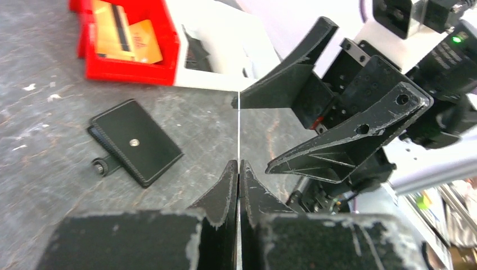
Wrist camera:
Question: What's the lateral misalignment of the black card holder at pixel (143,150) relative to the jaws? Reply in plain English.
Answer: Approximately 125 millimeters left.

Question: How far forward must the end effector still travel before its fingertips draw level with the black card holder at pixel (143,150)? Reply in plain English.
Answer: 103 millimeters forward.

